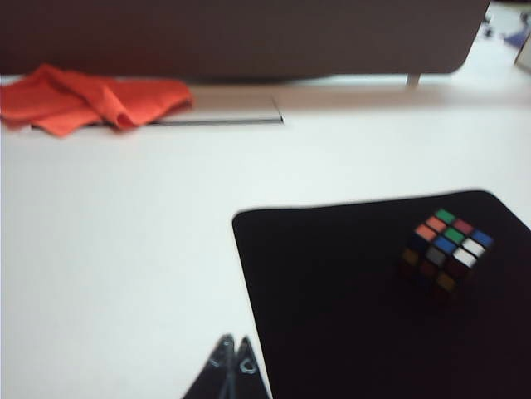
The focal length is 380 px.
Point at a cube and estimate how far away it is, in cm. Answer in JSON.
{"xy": [445, 248], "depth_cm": 34.8}
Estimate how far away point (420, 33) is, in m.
0.712
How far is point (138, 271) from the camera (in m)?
0.370
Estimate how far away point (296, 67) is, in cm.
70.5
